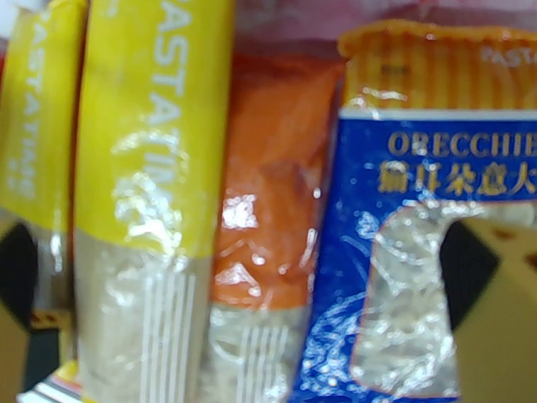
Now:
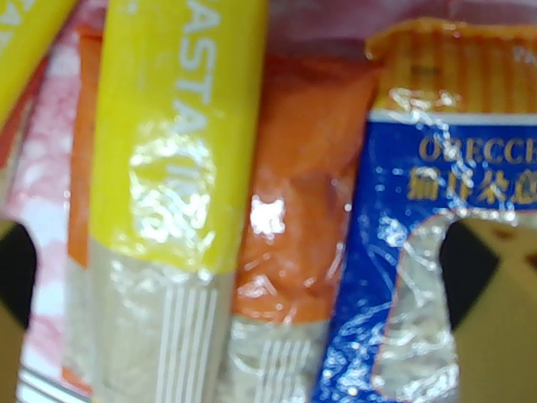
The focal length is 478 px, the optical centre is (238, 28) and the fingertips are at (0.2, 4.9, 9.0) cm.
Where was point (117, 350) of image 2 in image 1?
[102, 338]
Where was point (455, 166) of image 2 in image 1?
[423, 160]
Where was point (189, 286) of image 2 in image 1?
[168, 272]
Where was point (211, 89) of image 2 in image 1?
[183, 82]
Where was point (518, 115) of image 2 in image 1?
[484, 111]
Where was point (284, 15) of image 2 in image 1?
[271, 21]
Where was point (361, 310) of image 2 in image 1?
[337, 300]
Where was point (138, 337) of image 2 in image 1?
[122, 324]
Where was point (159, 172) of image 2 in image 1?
[138, 161]
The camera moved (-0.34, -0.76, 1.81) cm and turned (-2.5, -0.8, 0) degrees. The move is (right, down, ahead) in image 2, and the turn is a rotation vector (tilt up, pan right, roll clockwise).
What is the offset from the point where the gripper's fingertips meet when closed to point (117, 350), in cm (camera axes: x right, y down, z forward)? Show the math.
In image 1: (102, 338)
Lens distortion: too large to triangulate
Estimated depth ≈ 21.1 cm
Right of the camera ≈ -6.8 cm
Down from the camera ≈ 18.1 cm
Offset = (right, down, depth) - fingertips = (-6.8, 18.1, 21.1) - (0.2, 4.9, 9.0) = (-7.0, 13.2, 12.1) cm
Would closing now pinch that exact spot? no
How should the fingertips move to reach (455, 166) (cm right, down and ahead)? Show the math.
In image 1: (423, 160)
Lens distortion: too large to triangulate
Estimated depth ≈ 20.9 cm
Right of the camera ≈ 10.8 cm
Down from the camera ≈ 6.8 cm
Offset = (right, down, depth) - fingertips = (10.8, 6.8, 20.9) - (0.2, 4.9, 9.0) = (10.6, 1.9, 11.9) cm
Would closing now pinch that exact spot? no
